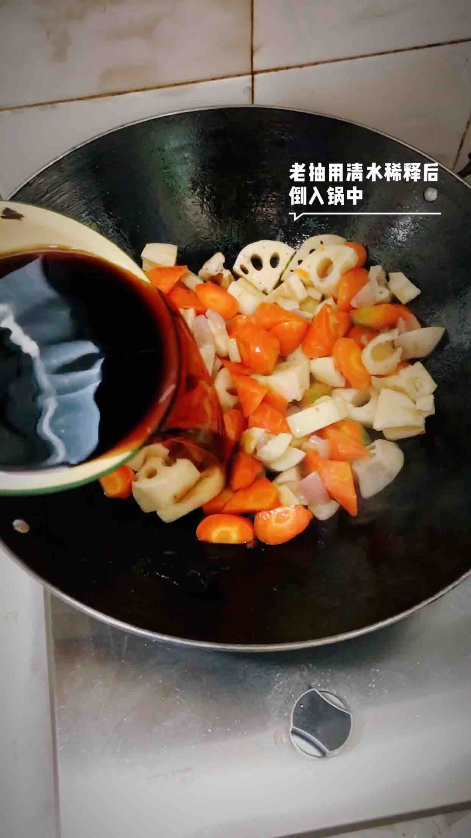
Going straight from the orange carrot piece @ x=382, y=315 to the white onion piece @ x=204, y=341 covers 11.1 cm.
Out of the white onion piece @ x=204, y=341 and the surface at x=123, y=276, the one further from the camera is the white onion piece @ x=204, y=341.
The distance separating the surface at x=440, y=229 and the surface at x=123, y=276 is roughly 21.2 cm.
The estimated depth of the orange carrot piece @ x=382, y=315 from the camera is 49.8 cm.
In camera coordinates, the surface at x=440, y=229 has a depth of 49.4 cm.
The z-distance from the camera to the surface at x=423, y=70 is 52.0 cm.
Measured from the camera, the surface at x=408, y=468 is 46.9 cm away.
